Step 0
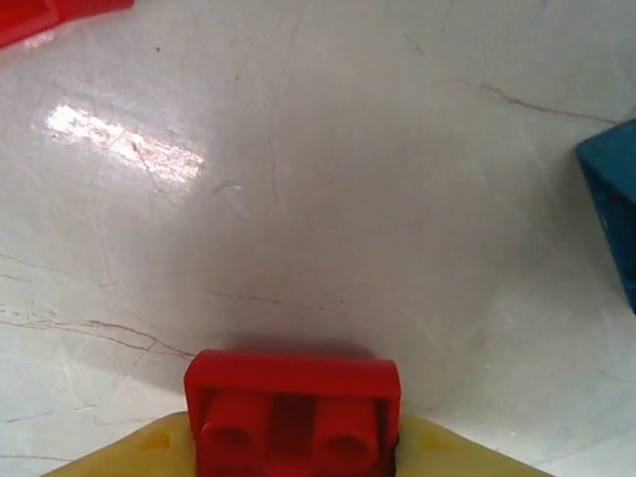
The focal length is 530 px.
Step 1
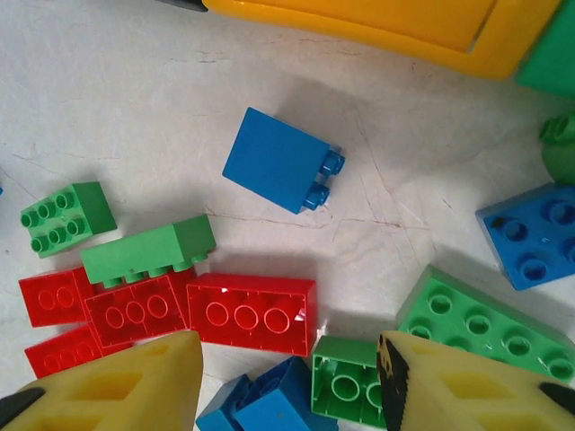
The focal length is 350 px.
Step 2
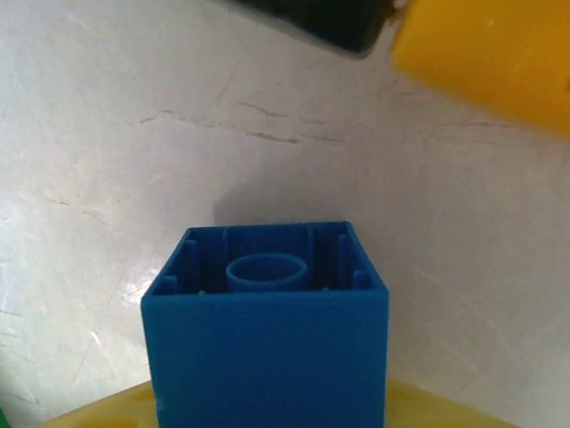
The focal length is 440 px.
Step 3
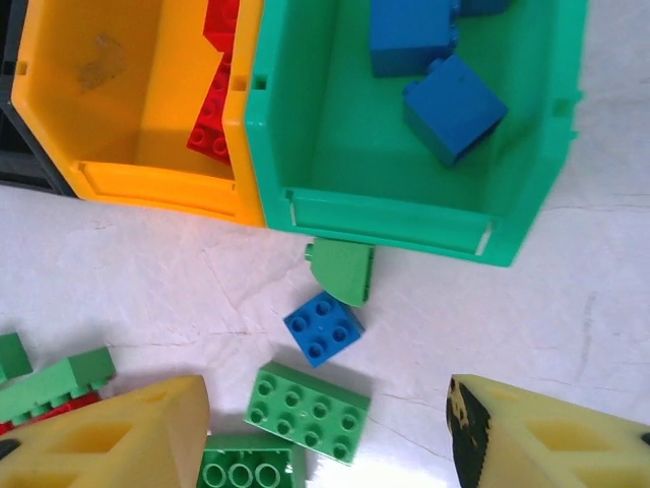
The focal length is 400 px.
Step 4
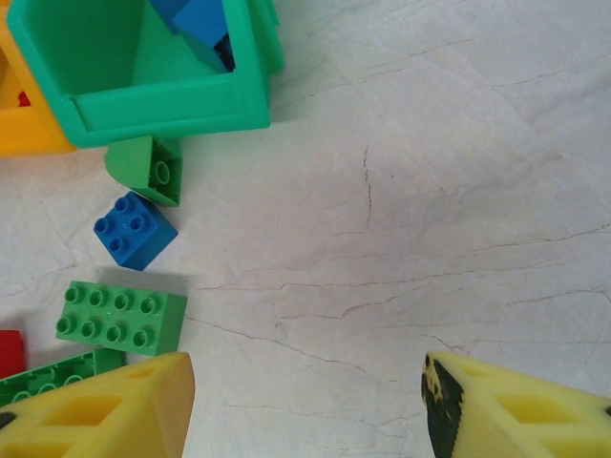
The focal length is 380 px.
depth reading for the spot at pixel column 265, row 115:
7.5 in
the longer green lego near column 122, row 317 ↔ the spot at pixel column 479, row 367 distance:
6.8 in
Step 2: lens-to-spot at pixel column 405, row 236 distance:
3.3 in
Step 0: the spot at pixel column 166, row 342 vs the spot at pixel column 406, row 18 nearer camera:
the spot at pixel column 406, row 18
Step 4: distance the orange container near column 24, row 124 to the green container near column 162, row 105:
3.6 in
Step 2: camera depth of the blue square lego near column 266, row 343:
2.2 in
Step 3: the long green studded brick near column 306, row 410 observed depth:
8.4 in
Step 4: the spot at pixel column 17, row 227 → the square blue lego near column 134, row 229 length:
4.6 in
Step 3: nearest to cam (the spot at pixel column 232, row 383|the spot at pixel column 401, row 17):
the spot at pixel column 401, row 17
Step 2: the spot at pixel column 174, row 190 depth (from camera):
3.5 in
